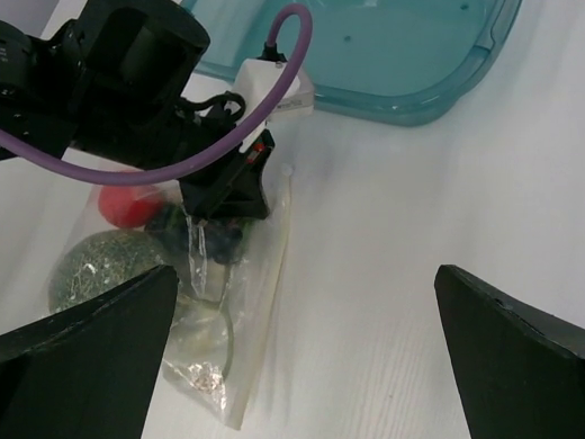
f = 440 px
- the green ball left/right of gripper: Left
- the green ball approach depth from the fingertips: 14.7 cm
